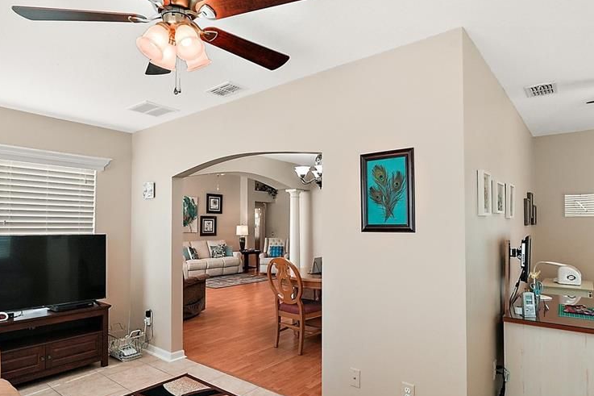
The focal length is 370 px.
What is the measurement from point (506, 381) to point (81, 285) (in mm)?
3884

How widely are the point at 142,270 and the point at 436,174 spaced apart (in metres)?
3.50

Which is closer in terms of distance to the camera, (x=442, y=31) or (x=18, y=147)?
(x=442, y=31)

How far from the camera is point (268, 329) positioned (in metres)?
5.11

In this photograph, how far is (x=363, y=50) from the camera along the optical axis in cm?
254

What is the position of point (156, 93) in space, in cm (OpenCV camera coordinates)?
(-125, -92, 329)

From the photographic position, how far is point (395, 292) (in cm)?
242

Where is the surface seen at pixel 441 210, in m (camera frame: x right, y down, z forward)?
(0.86, 0.08, 2.29)

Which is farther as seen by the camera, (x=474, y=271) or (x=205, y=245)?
(x=205, y=245)

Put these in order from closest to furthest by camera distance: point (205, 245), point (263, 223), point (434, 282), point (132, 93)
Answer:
point (434, 282), point (132, 93), point (205, 245), point (263, 223)

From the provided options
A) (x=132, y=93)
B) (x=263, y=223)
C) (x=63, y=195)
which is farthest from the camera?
(x=263, y=223)

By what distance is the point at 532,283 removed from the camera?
3.21 meters

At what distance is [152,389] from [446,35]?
355 centimetres

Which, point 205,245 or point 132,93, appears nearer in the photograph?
point 132,93

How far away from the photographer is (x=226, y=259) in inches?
401

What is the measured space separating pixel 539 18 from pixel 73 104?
374cm

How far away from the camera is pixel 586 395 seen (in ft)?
8.21

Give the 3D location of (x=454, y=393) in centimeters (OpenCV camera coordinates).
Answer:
(92, 115, 217)

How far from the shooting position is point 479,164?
251 cm

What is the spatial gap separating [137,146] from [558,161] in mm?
5332

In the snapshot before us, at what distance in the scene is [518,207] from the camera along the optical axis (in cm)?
395

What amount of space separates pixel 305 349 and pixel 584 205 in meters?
3.87

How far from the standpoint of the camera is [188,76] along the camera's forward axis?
9.55 feet
